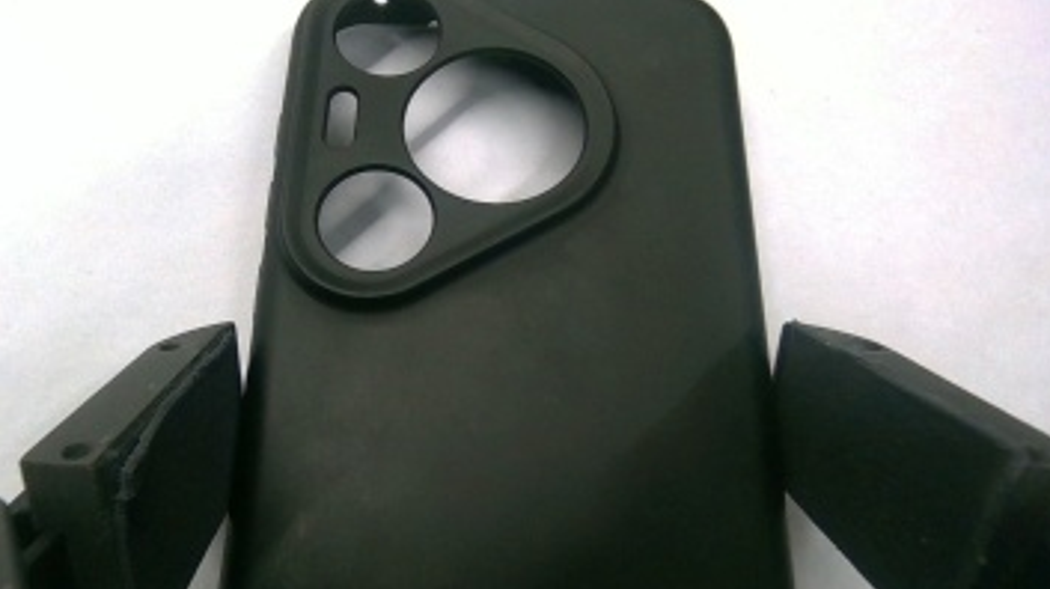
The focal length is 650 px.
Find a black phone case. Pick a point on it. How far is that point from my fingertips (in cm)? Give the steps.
Where the fingertips would meet: pixel (495, 362), depth: about 11.2 cm
Black phone case: pixel (510, 548), depth: about 8.0 cm
Forward = object depth - fingertip depth = 8.0 - 11.2 = -3.2 cm
Right of the fingertips: about -0.1 cm
Down from the fingertips: about 2.3 cm
Distance = sqrt(forward^2 + right^2 + down^2) = sqrt((-3.2)^2 + (-0.1)^2 + 2.3^2) = 3.9 cm
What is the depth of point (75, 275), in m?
0.110
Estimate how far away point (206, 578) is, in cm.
8.7
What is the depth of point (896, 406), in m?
0.068
